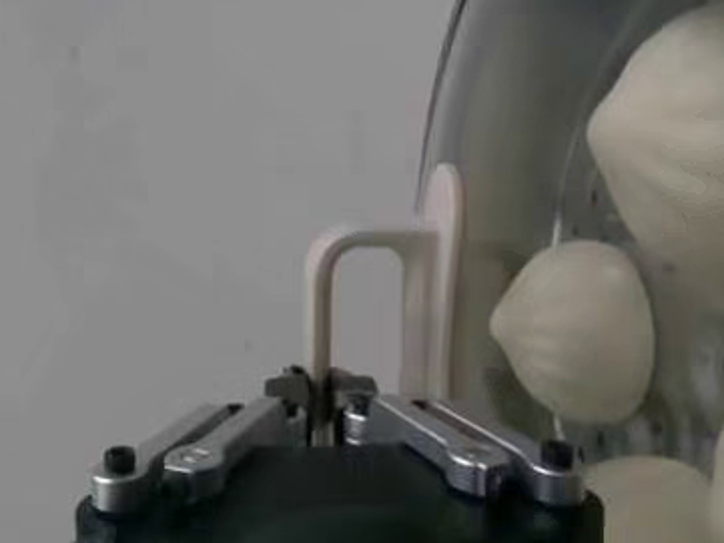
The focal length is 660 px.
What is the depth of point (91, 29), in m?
0.499
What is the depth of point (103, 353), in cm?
51.4
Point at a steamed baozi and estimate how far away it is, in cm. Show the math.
Position in the image: (572, 331)
Edge pixels: (537, 255), (629, 414)
Size in pixels = √((629 - 537)² + (414 - 255)²) = 184 px
Real size ≈ 7.1 cm
Depth = focal length × real size / size in pixels = 660 × 7.1 / 184 = 25.5 cm
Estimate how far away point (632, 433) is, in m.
0.272
